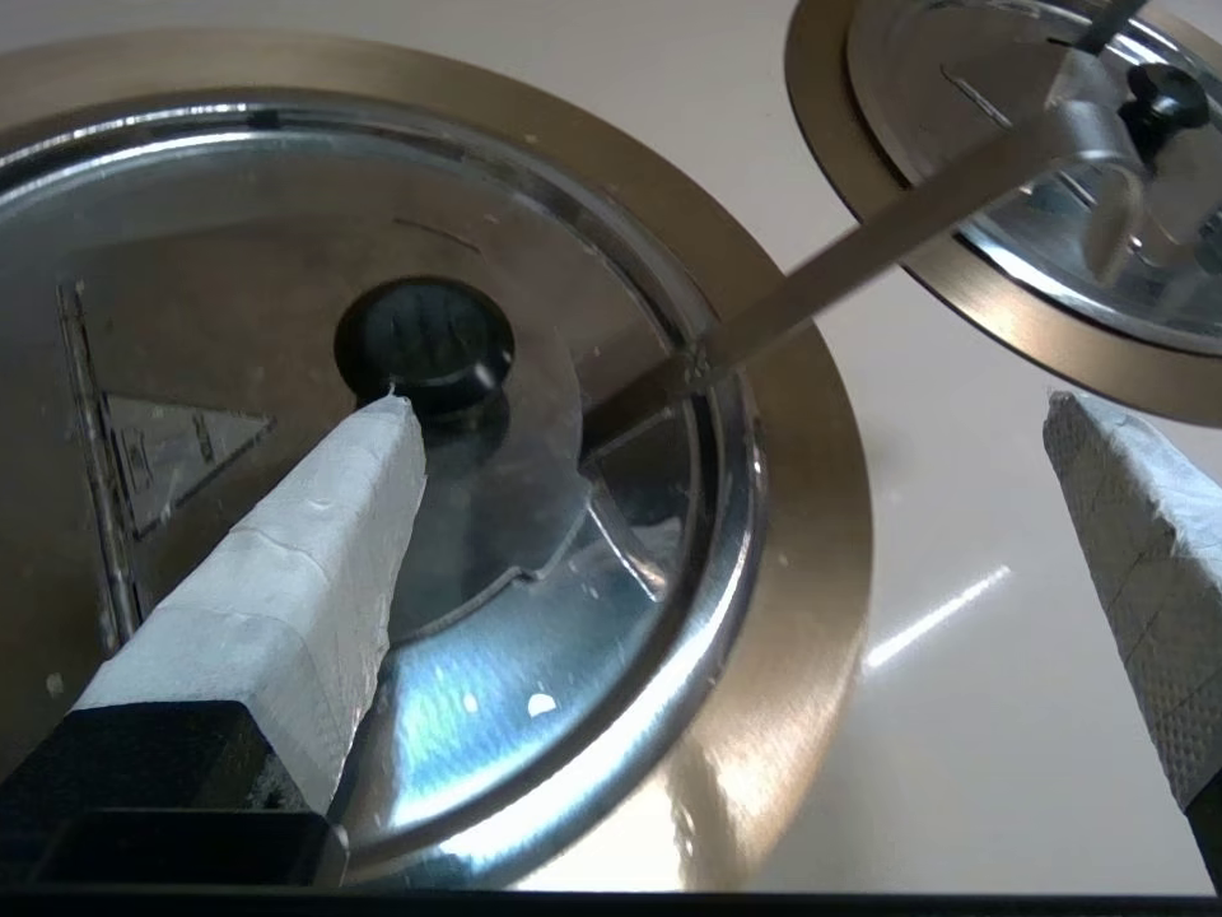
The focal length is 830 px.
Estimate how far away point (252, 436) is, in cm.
20.9
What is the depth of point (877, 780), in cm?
20.9
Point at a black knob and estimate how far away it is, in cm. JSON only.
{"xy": [424, 333], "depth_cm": 20.8}
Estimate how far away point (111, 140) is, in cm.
24.1
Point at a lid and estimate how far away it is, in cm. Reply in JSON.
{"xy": [124, 269], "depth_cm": 22.5}
